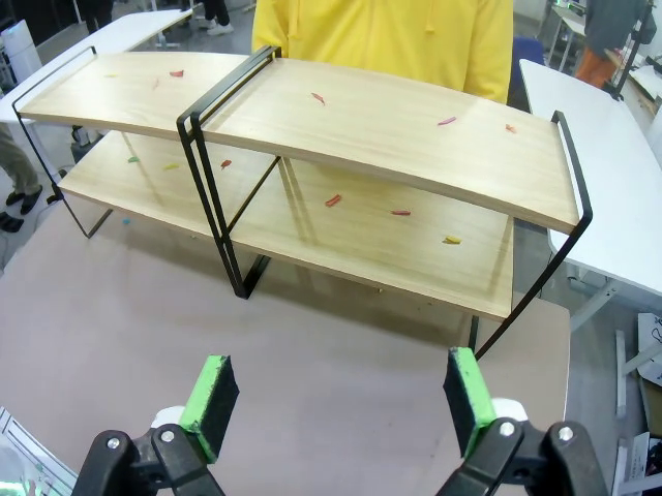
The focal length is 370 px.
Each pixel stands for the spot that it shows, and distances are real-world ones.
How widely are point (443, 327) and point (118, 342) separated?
56.8 cm

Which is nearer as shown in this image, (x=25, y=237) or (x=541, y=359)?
(x=541, y=359)

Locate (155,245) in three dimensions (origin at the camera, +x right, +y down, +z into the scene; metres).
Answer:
(-0.355, -0.020, 0.700)

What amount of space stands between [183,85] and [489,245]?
1.576 ft

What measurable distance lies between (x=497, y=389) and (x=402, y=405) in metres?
0.16

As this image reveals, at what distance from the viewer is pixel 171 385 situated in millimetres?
537

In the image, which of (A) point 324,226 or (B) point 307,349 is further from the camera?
(B) point 307,349

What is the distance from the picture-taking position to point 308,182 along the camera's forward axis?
0.58m

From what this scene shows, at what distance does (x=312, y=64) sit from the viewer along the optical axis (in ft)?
1.50

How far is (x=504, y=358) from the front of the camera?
57.3 cm

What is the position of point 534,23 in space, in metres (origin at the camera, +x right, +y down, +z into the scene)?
(2.416, -2.771, 3.390)

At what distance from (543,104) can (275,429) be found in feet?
4.18

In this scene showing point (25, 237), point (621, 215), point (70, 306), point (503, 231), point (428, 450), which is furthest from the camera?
point (25, 237)

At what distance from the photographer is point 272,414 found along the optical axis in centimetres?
52.0

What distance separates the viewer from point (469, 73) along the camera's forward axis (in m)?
0.51

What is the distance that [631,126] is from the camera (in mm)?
1092

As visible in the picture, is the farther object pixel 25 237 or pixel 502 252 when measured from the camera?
pixel 25 237

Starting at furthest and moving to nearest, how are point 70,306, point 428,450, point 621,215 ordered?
1. point 621,215
2. point 70,306
3. point 428,450

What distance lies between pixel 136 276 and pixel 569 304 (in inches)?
59.41

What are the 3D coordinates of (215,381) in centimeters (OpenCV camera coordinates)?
(-3.8, 4.1, 11.3)

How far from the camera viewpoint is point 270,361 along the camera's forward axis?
57.2cm

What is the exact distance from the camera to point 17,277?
642mm

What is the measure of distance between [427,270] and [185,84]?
40.7 cm
